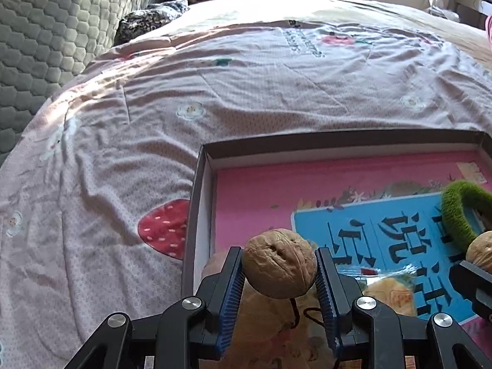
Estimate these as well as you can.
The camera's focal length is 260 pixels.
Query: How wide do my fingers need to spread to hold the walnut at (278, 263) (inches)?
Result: About 1.2 inches across.
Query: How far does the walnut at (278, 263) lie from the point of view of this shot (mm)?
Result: 101 millimeters, roughly.
